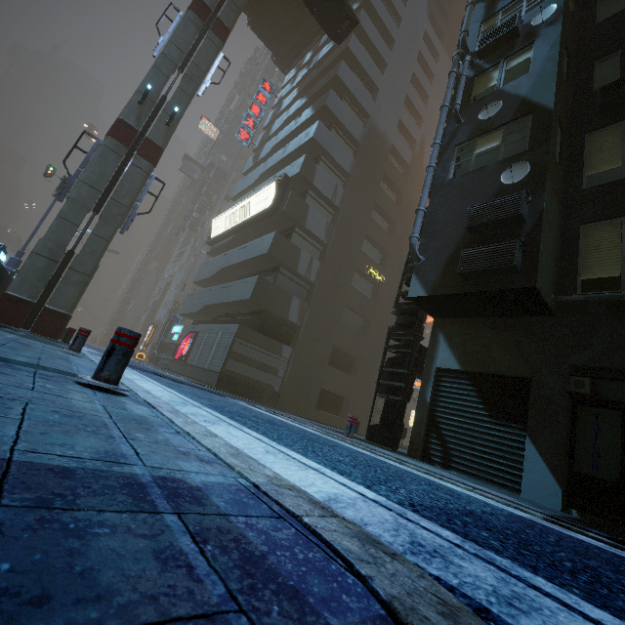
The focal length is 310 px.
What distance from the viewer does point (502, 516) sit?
311 centimetres

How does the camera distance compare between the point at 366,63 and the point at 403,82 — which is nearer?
the point at 366,63

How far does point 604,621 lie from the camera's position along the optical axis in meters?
1.16

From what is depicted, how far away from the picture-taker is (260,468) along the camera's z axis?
1.74 meters

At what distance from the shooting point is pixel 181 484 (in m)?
1.17

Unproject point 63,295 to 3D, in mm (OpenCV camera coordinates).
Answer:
(-10190, -701, 12812)

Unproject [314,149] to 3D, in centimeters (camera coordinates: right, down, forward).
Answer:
(17, -1132, 2177)

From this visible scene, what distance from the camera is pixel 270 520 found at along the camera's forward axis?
1.10 metres

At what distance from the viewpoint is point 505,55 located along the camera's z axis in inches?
389

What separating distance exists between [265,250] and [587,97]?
47.7ft

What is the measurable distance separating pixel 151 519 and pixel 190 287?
44.6 m

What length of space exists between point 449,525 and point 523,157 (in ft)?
29.7

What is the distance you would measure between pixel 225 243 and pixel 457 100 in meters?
19.0

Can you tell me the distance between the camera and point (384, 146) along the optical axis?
84.5 ft

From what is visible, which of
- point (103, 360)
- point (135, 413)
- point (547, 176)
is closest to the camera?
point (135, 413)

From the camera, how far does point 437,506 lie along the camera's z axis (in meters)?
2.48

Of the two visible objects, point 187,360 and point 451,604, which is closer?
point 451,604

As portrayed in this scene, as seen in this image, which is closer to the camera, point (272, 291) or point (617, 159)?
point (617, 159)

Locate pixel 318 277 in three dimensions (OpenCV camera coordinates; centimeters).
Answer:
(42, -229, 2061)

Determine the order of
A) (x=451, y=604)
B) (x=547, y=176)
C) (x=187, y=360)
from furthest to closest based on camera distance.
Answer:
(x=187, y=360) > (x=547, y=176) > (x=451, y=604)

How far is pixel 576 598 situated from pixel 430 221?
359 inches

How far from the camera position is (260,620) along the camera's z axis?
0.60 meters

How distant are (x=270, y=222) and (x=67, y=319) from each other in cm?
1245
